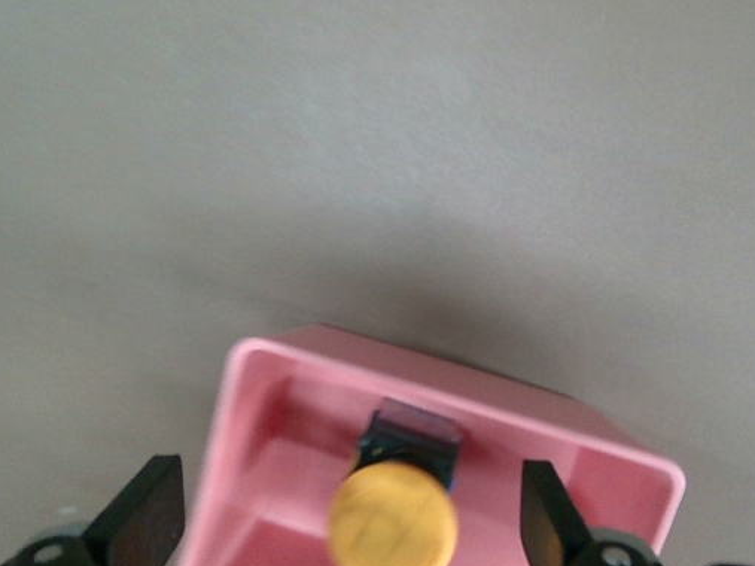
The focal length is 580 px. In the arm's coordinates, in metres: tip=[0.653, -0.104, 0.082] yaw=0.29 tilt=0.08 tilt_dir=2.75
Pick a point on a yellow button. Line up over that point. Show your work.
Yellow button: at (392, 528)
Going straight down, the gripper lands at: (378, 396)
Gap right in the picture ≈ 0.009 m
Gap up in the picture ≈ -0.018 m
Picture right, in the arm's axes = (cos(yaw), sin(yaw)) = (cos(0.29), sin(0.29)) = (0.958, 0.286)
Picture up, in the arm's axes = (-sin(yaw), cos(yaw)) = (-0.286, 0.958)
Move = gap right · picture right + gap up · picture up = 0.009 · (0.958, 0.286) + (-0.018) · (-0.286, 0.958) = (0.014, -0.015) m
Goal = tip + move = (0.653, -0.104) + (0.014, -0.015) = (0.667, -0.119) m
Distance to move = √(0.014² + (-0.015)²) = 0.021 m
Lined up before the move (within 0.02 m)? 0.021 ≥ 0.02, so no
